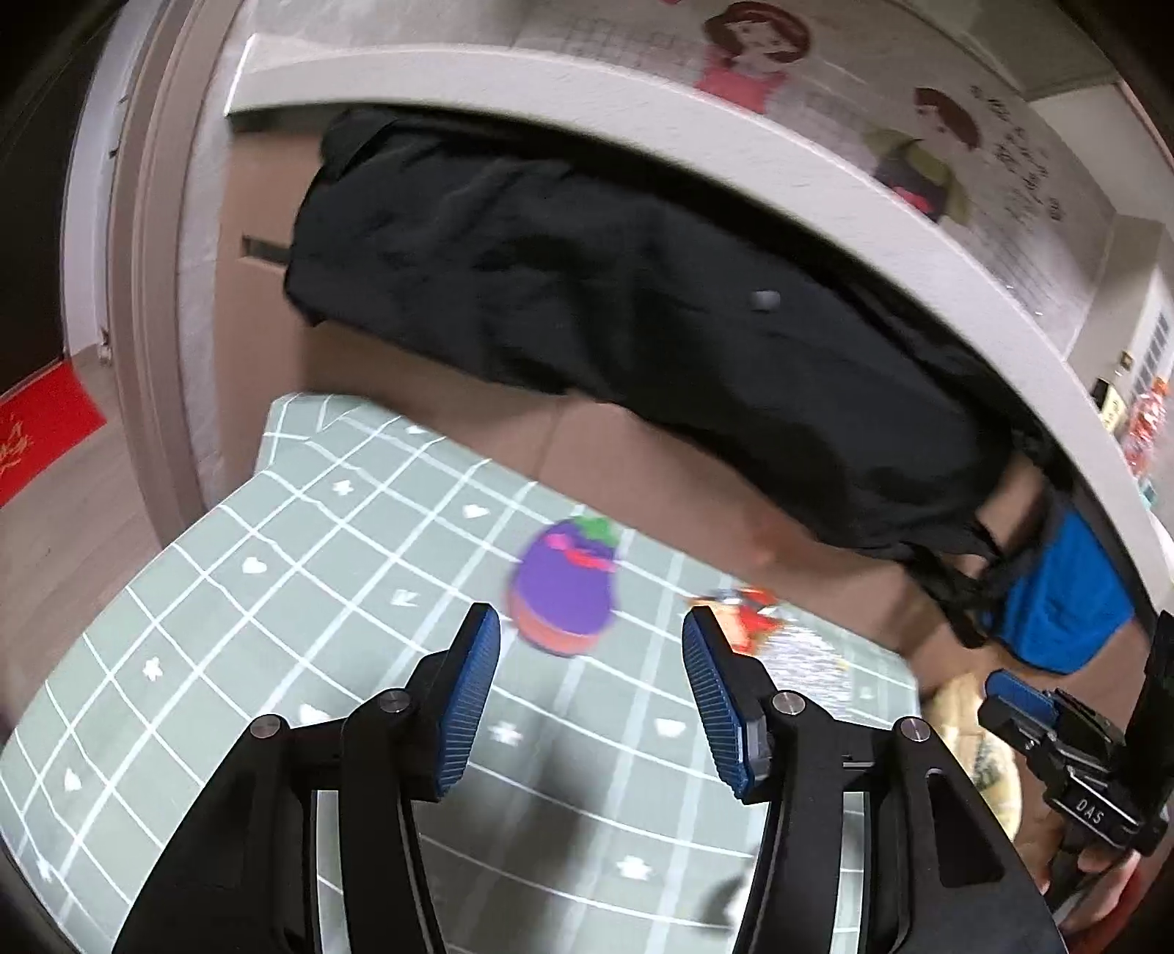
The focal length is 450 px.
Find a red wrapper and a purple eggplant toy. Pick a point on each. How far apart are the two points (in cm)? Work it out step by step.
Red wrapper: pixel (749, 615), depth ≈ 34.4 cm
Purple eggplant toy: pixel (563, 602), depth ≈ 26.9 cm
Offset across the image ≈ 15.0 cm
Depth offset = 34.4 - 26.9 = 7.5 cm
Straight-line distance = √(offset across the image² + depth offset²) = √(15.0² + 7.5²) = 16.8 cm
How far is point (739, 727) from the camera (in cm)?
7.0
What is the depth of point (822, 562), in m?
0.364
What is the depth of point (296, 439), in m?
0.376
